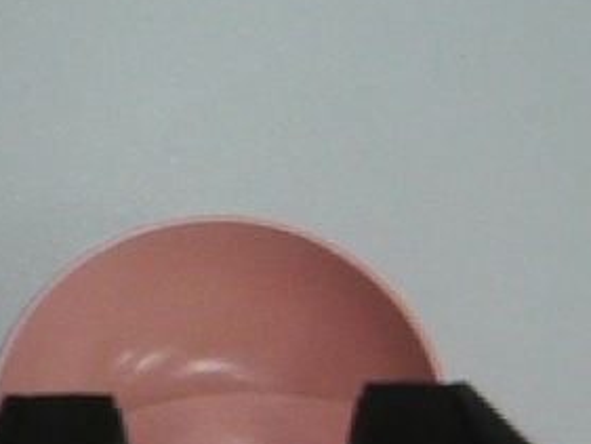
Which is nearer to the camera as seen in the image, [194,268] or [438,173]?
[194,268]

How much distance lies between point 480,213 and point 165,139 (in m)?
0.14

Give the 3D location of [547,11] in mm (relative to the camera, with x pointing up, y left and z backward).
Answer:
(102, -122, -508)

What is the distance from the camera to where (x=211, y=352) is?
0.38 metres

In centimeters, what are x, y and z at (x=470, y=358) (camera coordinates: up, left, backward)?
(-5.1, -6.5, -39.2)

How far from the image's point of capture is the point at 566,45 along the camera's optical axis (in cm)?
49.4

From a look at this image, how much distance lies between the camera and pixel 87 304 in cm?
35.9

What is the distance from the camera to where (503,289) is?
1.348 feet

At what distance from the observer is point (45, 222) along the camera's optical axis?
1.371 feet

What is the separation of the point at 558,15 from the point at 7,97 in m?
0.27

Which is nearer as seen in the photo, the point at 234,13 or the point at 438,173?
the point at 438,173

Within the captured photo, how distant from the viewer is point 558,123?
1.524ft

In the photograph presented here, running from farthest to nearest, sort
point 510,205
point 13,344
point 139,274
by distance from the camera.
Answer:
point 510,205 → point 139,274 → point 13,344

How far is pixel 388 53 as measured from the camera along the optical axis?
0.49 meters

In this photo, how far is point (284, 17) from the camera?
1.631 feet

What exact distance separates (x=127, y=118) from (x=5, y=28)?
0.277 ft

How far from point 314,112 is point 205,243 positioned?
114mm

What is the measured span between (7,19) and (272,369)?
22.8 cm

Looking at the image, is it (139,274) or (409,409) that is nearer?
(409,409)

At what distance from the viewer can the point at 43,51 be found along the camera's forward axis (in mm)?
476

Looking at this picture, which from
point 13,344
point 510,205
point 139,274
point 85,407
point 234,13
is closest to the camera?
point 85,407

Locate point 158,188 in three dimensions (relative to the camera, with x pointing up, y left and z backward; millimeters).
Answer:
(14, 58, -431)

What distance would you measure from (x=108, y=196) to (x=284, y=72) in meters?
0.11
